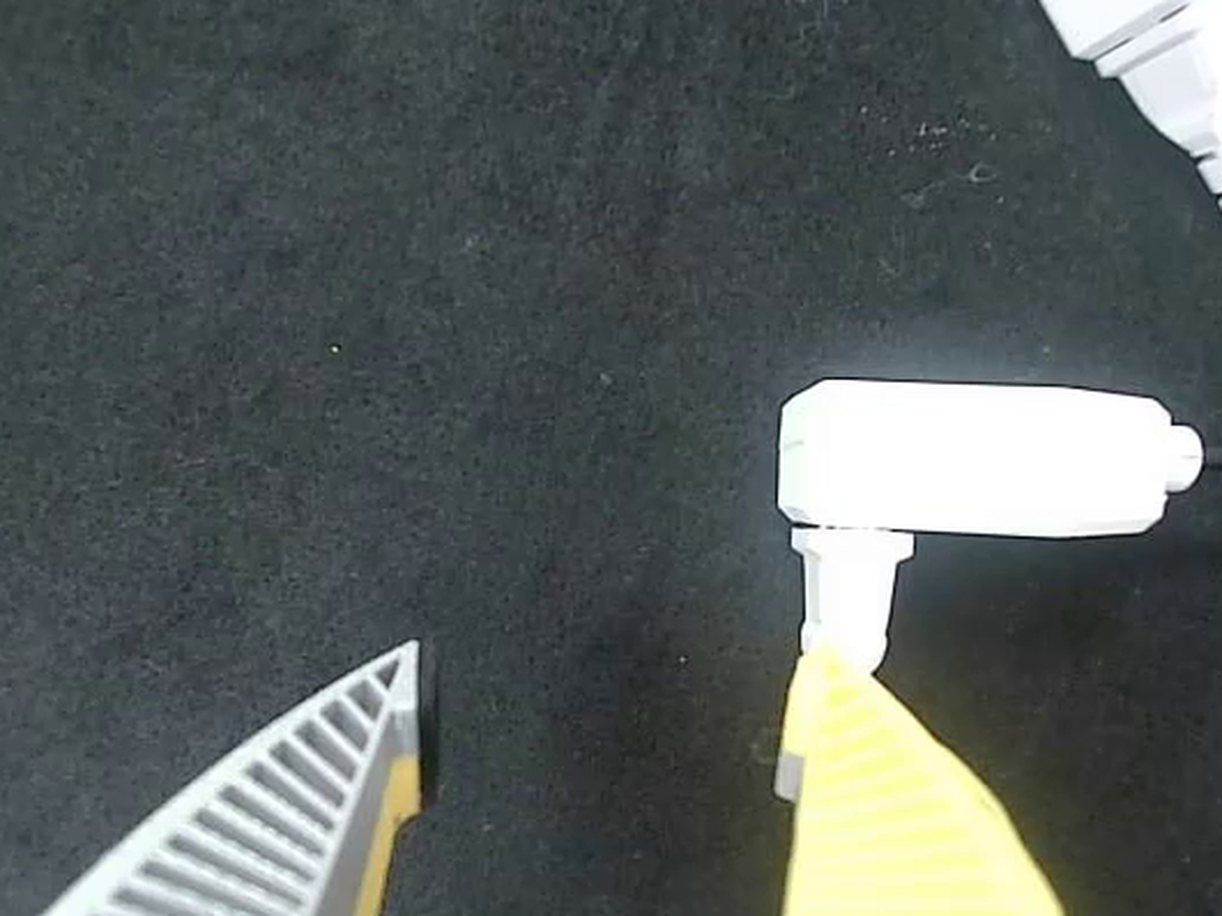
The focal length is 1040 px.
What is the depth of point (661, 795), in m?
0.166
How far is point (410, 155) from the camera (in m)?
0.179
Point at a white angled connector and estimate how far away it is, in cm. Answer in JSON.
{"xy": [979, 459], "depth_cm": 14.5}
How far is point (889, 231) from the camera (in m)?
0.178
